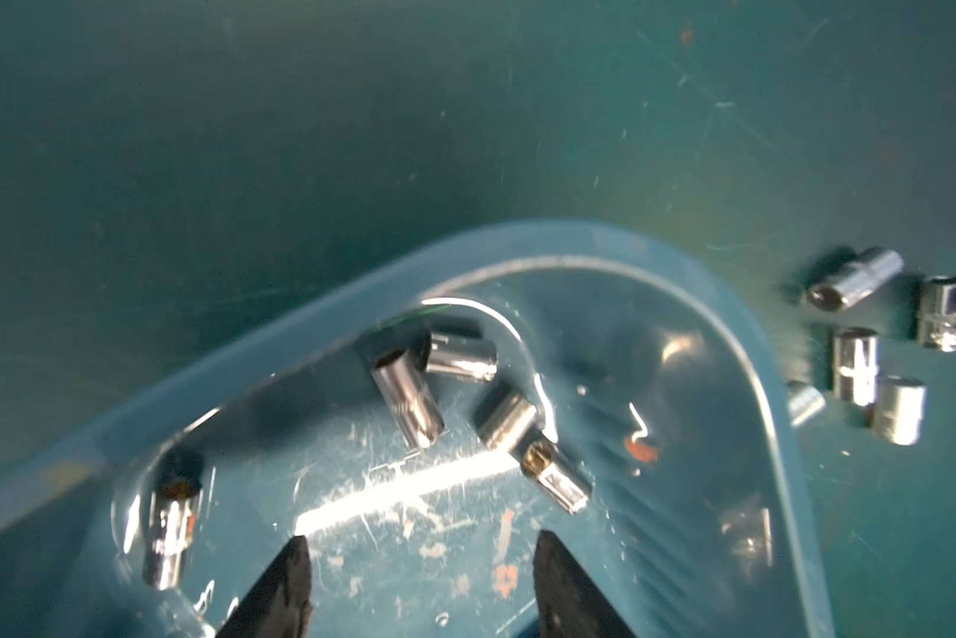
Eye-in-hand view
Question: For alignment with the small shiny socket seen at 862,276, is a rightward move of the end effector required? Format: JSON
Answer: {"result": true}

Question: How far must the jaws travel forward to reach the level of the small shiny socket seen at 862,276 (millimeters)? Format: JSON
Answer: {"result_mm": 70}

